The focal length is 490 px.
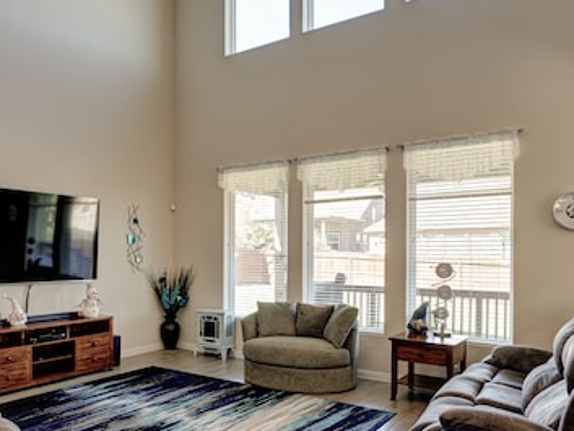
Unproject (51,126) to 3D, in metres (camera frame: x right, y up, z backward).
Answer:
(-2.76, 1.03, -5.54)

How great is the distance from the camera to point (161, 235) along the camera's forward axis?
22.8 feet

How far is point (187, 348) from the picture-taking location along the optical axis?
6793 millimetres

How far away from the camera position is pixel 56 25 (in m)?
5.70

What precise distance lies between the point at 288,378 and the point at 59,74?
437 cm

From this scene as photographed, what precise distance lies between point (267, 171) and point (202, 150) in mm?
1199

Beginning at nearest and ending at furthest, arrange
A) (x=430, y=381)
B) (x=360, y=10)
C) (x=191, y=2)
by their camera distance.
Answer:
(x=430, y=381) → (x=360, y=10) → (x=191, y=2)

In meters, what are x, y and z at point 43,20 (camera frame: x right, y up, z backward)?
(-2.82, 2.23, -5.57)

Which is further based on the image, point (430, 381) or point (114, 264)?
point (114, 264)

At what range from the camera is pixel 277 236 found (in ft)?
20.9

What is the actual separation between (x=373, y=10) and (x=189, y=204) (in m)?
3.39

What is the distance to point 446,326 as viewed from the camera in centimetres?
521

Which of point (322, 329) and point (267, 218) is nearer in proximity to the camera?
point (322, 329)

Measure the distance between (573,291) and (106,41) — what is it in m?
5.95

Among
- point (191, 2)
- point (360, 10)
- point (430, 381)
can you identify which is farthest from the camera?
point (191, 2)

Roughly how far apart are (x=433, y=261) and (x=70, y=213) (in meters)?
4.11

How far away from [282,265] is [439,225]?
6.52 ft

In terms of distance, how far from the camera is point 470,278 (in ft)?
17.0

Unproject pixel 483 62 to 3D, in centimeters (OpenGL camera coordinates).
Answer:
(190, 148, -523)

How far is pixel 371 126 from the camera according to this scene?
5743 millimetres

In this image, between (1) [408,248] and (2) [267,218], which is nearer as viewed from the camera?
(1) [408,248]

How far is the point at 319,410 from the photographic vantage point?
4306 mm

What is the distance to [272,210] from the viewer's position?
6.44 metres
